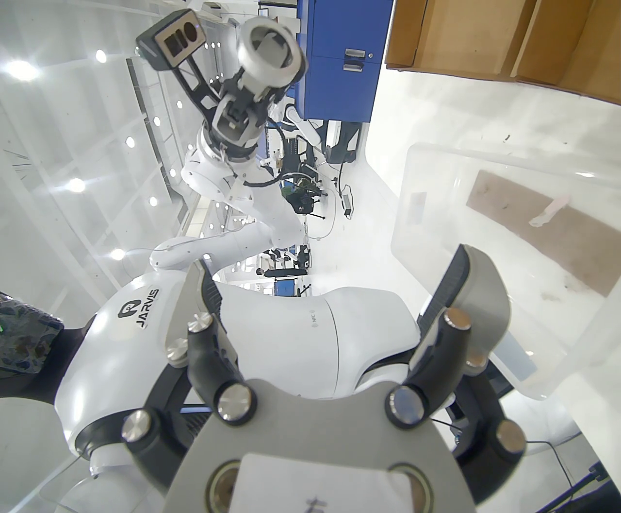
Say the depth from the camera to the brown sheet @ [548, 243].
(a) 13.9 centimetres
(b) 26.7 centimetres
(b) 26.7 centimetres
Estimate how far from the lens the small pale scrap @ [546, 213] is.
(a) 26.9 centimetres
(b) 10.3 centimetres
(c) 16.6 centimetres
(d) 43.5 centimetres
(a) 26.9 centimetres
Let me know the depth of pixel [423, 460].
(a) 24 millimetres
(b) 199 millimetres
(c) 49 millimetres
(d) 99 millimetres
(c) 49 millimetres
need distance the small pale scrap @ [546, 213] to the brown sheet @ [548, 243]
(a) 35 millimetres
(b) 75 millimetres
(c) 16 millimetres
(a) 35 millimetres
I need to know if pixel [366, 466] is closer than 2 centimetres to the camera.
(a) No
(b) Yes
(a) No
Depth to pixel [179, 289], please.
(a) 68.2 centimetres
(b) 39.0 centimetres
(b) 39.0 centimetres
